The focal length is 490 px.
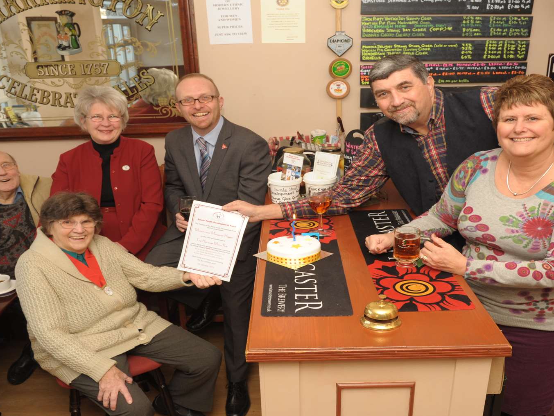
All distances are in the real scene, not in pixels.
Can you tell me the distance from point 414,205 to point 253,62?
154 cm

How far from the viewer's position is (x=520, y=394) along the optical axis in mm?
1922

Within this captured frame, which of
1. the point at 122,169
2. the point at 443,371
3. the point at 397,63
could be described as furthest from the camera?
the point at 122,169

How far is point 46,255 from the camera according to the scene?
6.79 feet

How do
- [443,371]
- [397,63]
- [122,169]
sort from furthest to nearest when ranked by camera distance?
[122,169] > [397,63] > [443,371]

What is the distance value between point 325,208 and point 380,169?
0.39m

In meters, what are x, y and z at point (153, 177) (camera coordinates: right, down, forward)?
(-0.75, -0.18, 2.96)

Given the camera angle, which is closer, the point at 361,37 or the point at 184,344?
the point at 184,344

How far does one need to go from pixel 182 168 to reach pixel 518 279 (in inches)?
73.2

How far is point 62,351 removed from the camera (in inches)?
78.4

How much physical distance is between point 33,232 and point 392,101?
2.18 meters

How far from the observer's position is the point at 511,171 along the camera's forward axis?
1762 millimetres

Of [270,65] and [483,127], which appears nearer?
[483,127]

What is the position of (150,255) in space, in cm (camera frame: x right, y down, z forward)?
(-73, 27, 279)

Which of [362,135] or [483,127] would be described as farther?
[362,135]

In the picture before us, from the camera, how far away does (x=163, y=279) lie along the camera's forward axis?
2.32 meters

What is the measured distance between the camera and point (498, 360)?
1.46 meters

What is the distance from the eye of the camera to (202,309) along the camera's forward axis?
331 centimetres

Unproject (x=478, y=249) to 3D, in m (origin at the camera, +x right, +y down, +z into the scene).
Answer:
(0.76, 0.16, 1.86)

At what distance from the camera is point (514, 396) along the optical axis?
6.33 feet

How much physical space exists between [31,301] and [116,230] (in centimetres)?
95

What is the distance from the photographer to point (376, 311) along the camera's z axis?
1443 mm

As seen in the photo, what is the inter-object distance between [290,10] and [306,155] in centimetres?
98
